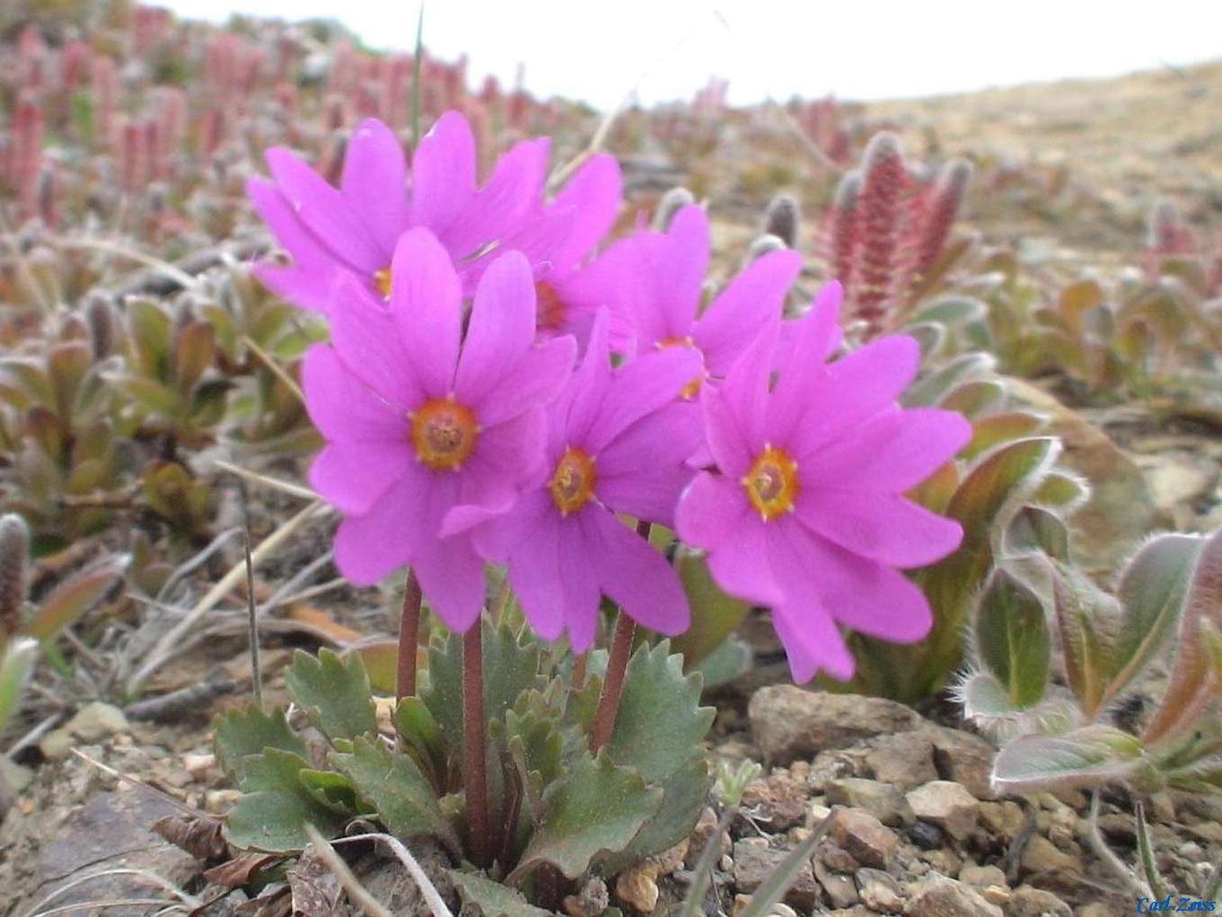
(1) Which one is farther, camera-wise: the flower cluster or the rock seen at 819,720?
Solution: rock
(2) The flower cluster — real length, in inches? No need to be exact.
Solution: 2
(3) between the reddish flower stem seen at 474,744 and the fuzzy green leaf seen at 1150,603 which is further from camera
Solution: fuzzy green leaf
